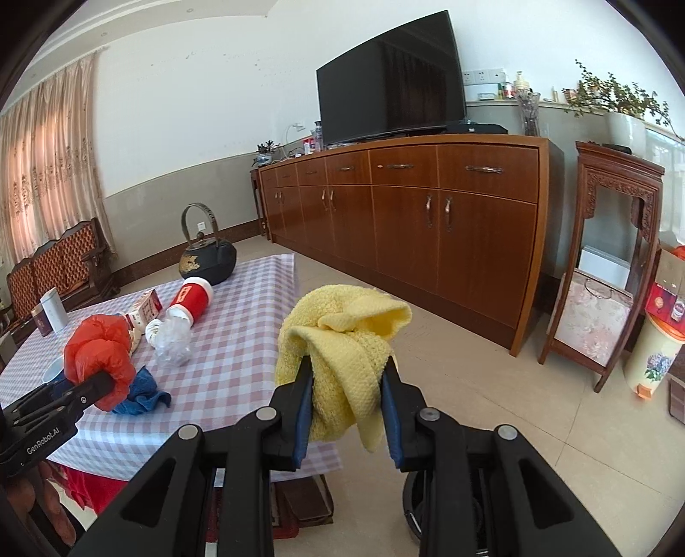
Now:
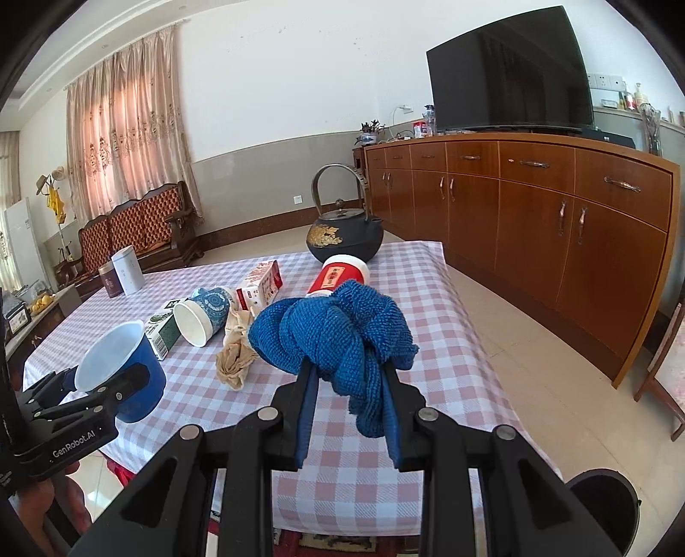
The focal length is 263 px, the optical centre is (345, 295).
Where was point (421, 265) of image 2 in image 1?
[264, 276]
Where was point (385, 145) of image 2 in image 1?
[276, 165]
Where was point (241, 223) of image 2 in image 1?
[151, 255]
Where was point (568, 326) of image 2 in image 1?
[453, 308]
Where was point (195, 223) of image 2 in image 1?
[109, 260]
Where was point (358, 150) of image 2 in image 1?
[255, 171]
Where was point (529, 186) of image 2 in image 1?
[397, 187]
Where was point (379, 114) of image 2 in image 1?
[275, 133]
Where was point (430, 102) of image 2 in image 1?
[318, 118]
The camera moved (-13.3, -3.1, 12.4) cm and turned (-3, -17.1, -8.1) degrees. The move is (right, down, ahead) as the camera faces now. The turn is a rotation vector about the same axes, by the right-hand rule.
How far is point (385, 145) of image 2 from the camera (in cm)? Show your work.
Match in image 1: (276, 165)
Lens distortion: too large to triangulate
Depth ≈ 175.8 cm
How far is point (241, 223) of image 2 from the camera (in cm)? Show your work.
Match in image 1: (151, 255)
Lens distortion: too large to triangulate
Depth ≈ 258.7 cm
